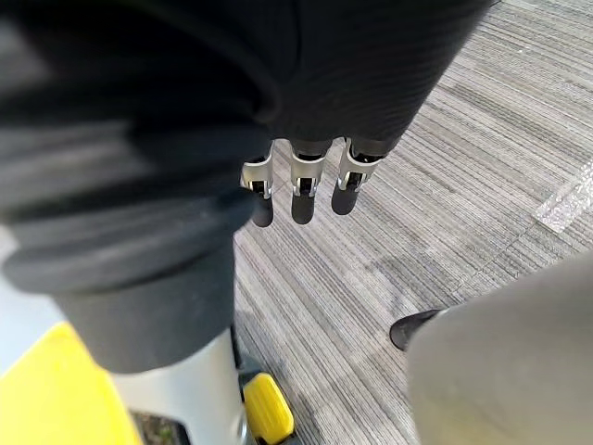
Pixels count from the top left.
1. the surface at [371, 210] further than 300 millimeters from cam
yes
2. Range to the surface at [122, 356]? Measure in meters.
around 0.055 meters
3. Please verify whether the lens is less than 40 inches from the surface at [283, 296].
yes
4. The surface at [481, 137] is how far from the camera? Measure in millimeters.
around 569 millimeters
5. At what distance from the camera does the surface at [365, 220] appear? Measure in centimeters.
around 60.4 centimeters
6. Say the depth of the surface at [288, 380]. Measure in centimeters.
around 56.1 centimeters
